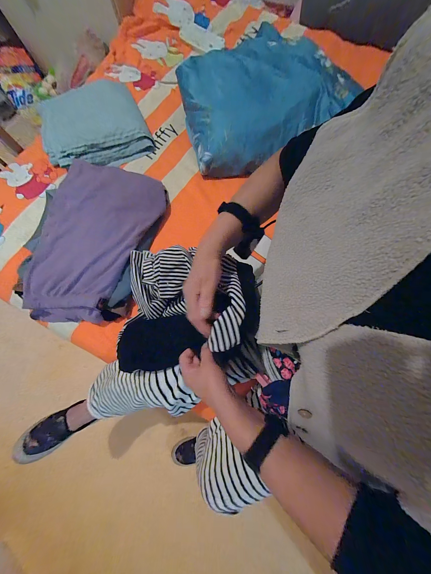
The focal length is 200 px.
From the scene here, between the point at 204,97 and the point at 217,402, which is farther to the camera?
the point at 204,97

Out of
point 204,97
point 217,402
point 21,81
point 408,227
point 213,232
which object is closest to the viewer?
point 408,227

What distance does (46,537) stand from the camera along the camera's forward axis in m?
0.829

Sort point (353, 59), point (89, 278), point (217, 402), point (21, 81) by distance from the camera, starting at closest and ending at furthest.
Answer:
point (217, 402) < point (89, 278) < point (353, 59) < point (21, 81)

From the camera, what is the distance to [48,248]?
55.0 cm

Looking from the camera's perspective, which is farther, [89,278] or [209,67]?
[209,67]

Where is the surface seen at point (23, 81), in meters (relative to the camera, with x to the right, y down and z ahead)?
(-1.317, -1.413, 1.390)

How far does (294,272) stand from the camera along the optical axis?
0.229 m

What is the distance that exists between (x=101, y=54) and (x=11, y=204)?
0.949m

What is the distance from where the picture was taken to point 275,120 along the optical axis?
0.570m

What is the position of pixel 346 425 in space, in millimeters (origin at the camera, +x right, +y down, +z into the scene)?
(116, 123, 181)

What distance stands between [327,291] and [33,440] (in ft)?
2.635

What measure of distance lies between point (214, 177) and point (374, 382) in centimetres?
66.7

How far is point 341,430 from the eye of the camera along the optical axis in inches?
7.34

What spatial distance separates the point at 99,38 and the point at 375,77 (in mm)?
1229

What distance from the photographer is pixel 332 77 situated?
581mm

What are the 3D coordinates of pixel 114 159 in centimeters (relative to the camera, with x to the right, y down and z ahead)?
(-34.5, -43.5, 69.4)

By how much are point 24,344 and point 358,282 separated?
52.67 inches

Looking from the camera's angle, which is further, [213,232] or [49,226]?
[49,226]

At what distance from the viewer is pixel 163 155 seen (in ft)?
2.219

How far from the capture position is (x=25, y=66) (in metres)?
1.336

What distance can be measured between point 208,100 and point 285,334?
2.363 ft

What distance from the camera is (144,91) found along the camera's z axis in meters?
0.776
